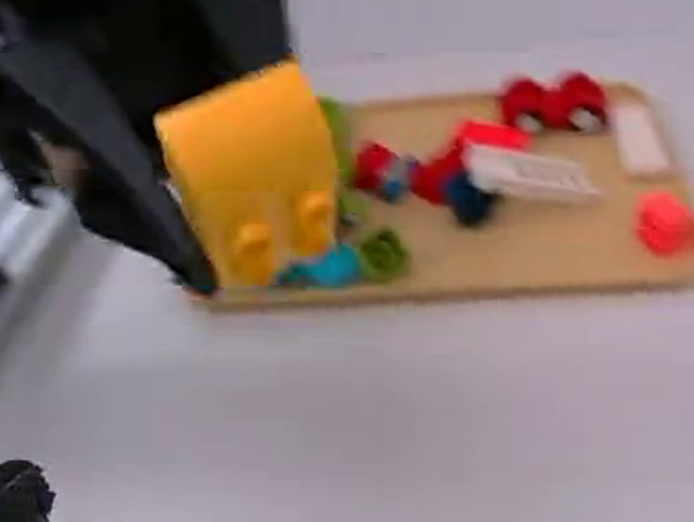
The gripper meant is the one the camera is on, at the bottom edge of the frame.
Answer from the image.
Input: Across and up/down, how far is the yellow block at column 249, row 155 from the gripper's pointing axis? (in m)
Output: left: 0.028, up: 0.025
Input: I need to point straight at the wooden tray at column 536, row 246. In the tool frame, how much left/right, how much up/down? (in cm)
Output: right: 10.6, down: 16.1
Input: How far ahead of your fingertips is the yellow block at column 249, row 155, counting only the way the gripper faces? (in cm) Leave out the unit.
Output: 6.3
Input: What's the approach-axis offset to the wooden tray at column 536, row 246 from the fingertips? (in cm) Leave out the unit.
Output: 39.4
